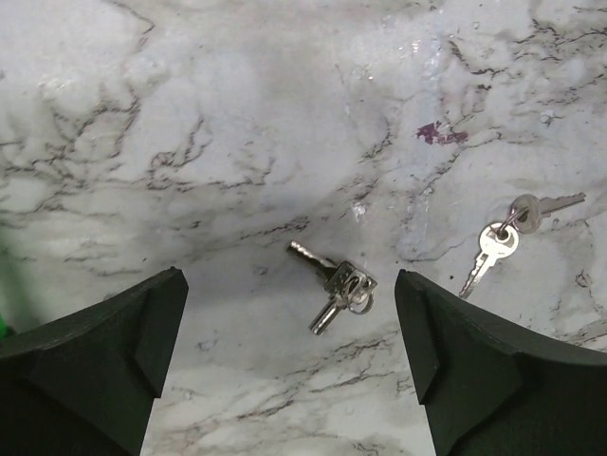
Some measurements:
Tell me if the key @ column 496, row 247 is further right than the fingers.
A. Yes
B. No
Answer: A
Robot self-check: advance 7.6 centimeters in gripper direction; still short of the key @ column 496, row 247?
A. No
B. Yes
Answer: A
